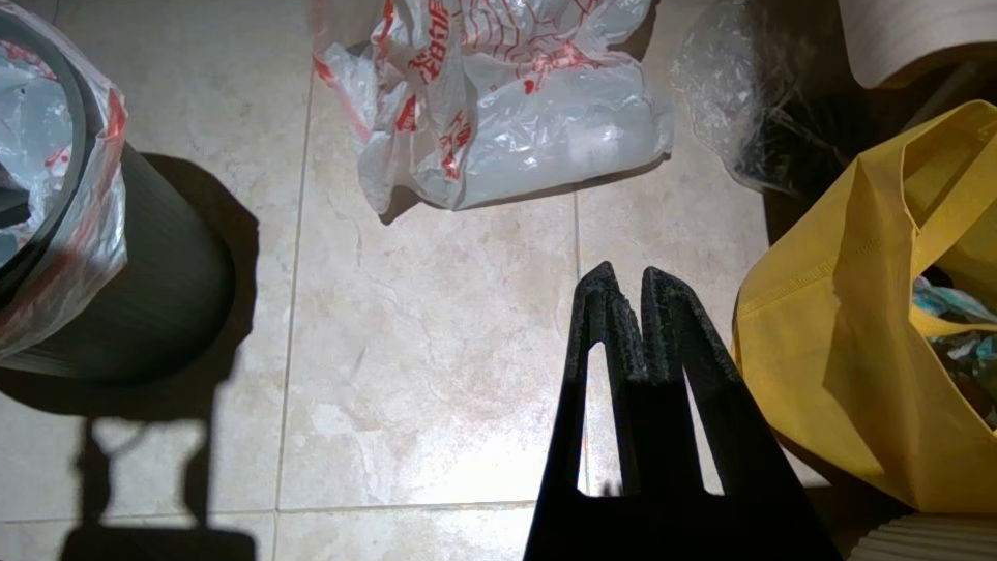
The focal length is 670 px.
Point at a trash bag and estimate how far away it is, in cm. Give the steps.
Location: (497, 104)
Edges: (322, 78), (634, 61)
Apparent size = √((634 - 322)² + (78 - 61)²) = 312 px
Actual size ≈ 34.2 cm
Distance from the camera = focal length × actual size / apparent size = 670 × 34.2 / 312 = 73.4 cm
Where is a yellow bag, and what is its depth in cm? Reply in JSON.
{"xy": [962, 197], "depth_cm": 43.3}
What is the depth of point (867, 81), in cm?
39.9
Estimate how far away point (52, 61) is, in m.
0.46
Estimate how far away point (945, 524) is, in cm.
48.5
